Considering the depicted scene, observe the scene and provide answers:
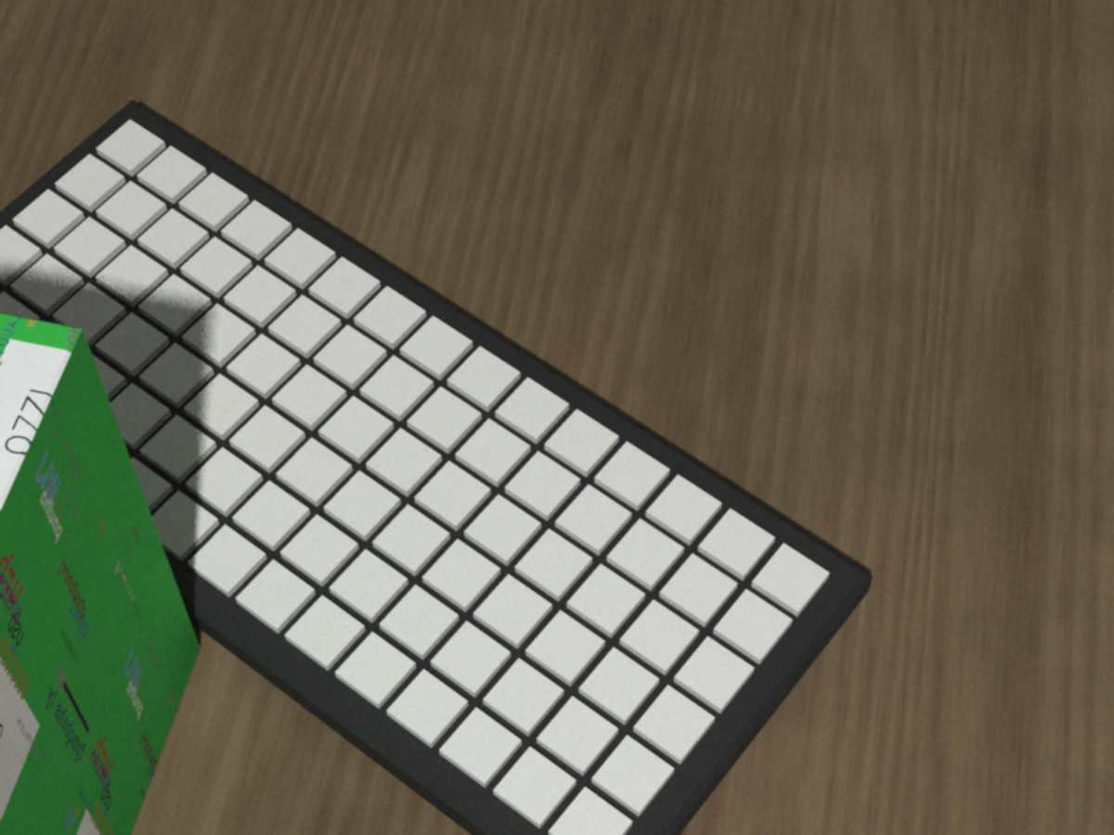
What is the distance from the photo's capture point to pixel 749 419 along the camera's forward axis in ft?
2.000

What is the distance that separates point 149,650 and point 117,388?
0.355ft

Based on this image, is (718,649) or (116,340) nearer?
(718,649)

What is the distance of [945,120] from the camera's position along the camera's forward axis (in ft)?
2.216

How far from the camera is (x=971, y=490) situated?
59.5 cm

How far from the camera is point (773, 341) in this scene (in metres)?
0.625

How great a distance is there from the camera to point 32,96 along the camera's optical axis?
68.4 centimetres

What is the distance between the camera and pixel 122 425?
0.590 metres

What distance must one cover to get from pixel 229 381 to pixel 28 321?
0.168 metres

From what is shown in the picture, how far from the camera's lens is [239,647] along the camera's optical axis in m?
0.555

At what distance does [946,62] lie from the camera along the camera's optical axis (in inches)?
27.15

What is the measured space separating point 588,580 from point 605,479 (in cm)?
3.4

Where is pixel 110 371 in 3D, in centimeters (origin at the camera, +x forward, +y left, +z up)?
(60.0, 13.8, 1.4)

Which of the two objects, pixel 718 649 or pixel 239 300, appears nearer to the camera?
pixel 718 649

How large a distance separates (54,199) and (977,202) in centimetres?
30.7

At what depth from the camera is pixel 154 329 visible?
0.609m

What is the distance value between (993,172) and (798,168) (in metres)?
0.066

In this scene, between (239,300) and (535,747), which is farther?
(239,300)

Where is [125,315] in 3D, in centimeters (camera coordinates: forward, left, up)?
(61.5, 13.6, 3.2)

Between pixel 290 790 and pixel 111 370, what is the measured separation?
0.478ft

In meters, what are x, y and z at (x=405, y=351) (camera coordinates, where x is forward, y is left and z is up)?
(0.604, 0.047, 0.021)

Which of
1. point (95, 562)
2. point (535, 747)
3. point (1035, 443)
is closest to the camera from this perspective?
point (95, 562)

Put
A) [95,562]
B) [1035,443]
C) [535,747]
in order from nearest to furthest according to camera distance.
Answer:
[95,562], [535,747], [1035,443]
